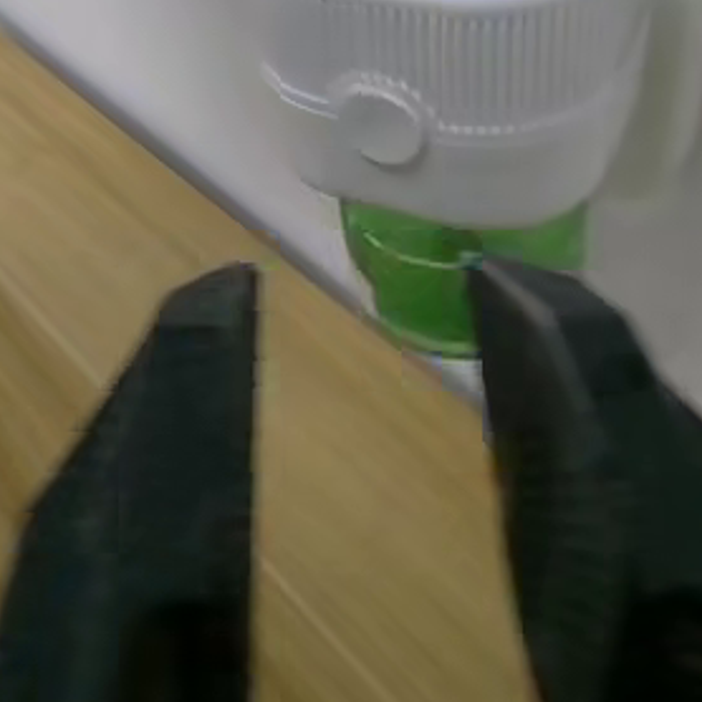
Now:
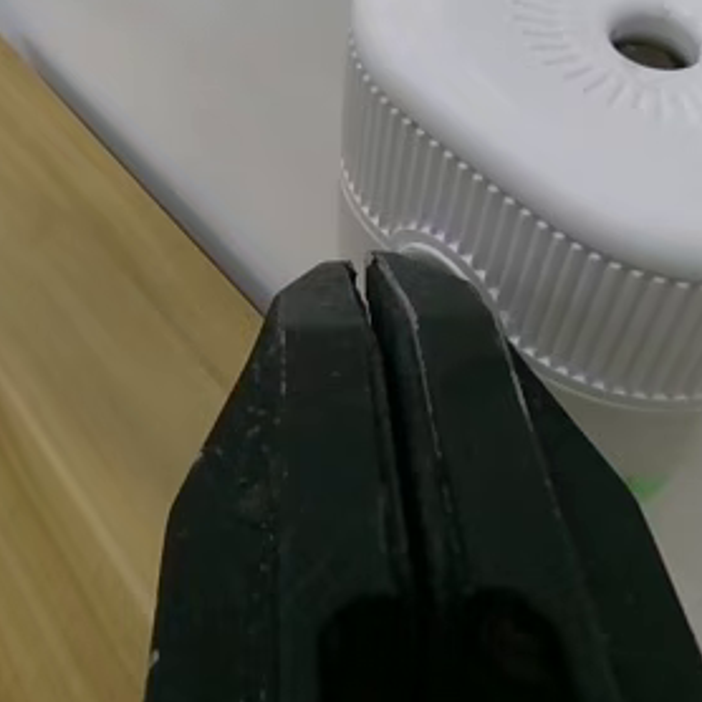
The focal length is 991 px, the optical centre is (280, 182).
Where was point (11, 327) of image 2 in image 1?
[7, 240]
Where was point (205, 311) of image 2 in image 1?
[168, 207]
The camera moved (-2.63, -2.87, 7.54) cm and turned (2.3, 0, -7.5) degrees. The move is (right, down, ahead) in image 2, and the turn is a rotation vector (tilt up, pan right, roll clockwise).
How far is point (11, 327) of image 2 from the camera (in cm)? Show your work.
Match in image 1: (7, 240)
Lens distortion: small
With the camera's turn undone = (7, 240) rotated by (-2.3, 0, 7.5) degrees = (-2, 244)
Parallax in y = 244 − 327 = -83 px
Pixels from centre = 244 − 182 = 62 px
Depth = (focal length × move down − pixels from centre × move ahead) ÷ parallax = (991 × (-2.87) − 62 × 7.54) ÷ (-83) = (-2844.17 − 467.48) ÷ (-83) = -3311.65 ÷ (-83) = 39.9 cm
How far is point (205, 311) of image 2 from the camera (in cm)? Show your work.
Match in image 1: (168, 207)
Lens distortion: small
With the camera's turn undone = (168, 207) rotated by (-2.3, 0, 7.5) degrees = (163, 232)
Parallax in y = 232 − 311 = -79 px
Pixels from centre = 232 − 182 = 50 px
Depth = (focal length × move down − pixels from centre × move ahead) ÷ parallax = (991 × (-2.87) − 50 × 7.54) ÷ (-79) = (-2844.17 − 377) ÷ (-79) = -3221.17 ÷ (-79) = 40.8 cm
